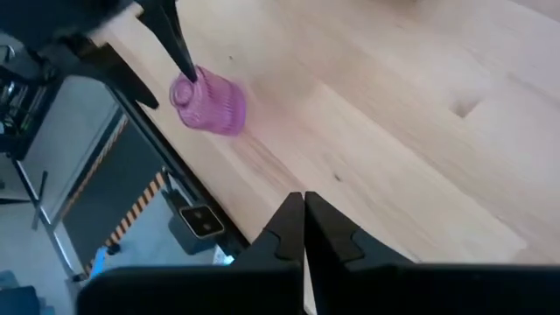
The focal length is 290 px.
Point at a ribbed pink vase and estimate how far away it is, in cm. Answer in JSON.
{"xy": [208, 103], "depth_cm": 28.2}
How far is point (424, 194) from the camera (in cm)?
24.9
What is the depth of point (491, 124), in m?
0.231
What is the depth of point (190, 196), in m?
0.359
